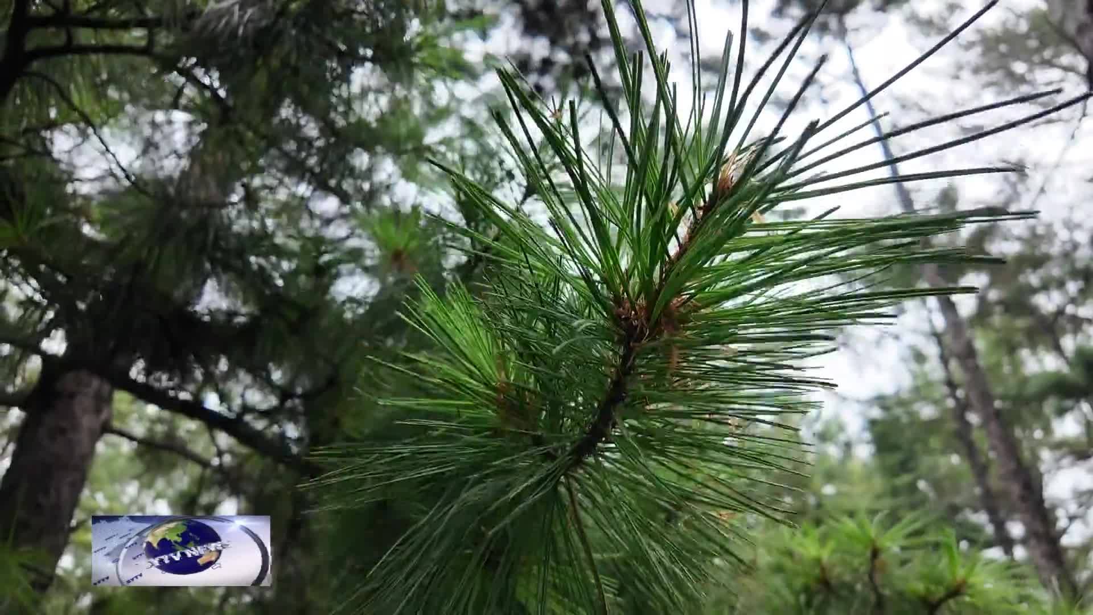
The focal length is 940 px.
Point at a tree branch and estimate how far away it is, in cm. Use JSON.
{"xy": [210, 420], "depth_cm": 361.7}
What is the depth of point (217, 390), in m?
3.788
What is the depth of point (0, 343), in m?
3.385
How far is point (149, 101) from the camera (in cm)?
392.0
